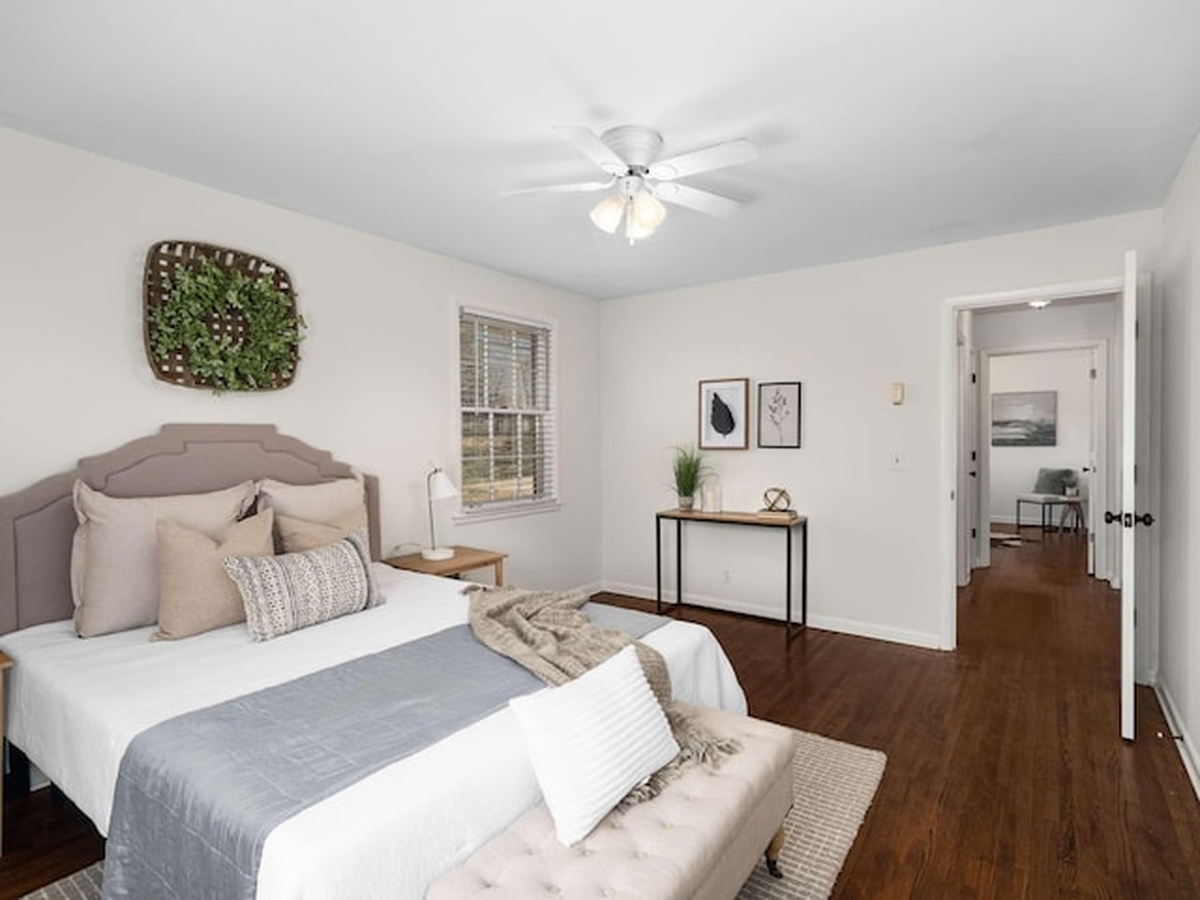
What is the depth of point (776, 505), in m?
4.465
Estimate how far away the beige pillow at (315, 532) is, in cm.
268.2
